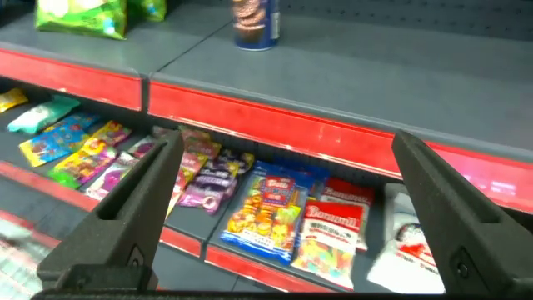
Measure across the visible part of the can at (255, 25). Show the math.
Real span ≈ 6.2 cm
Endpoints: (233, 25), (279, 25)
Span in the image = 279 − 233 = 46 px
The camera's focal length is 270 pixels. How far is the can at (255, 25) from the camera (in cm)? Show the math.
Distance from the camera = focal length × real span ÷ span in the image = 270 × 6.2 ÷ 46 = 36.4 cm
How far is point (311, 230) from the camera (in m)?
0.59
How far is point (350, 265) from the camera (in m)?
0.56
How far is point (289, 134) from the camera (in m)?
0.28
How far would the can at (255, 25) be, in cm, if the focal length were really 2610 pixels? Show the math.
Distance from the camera = focal length × real span ÷ span in the image = 2610 × 6.2 ÷ 46 = 351.8 cm
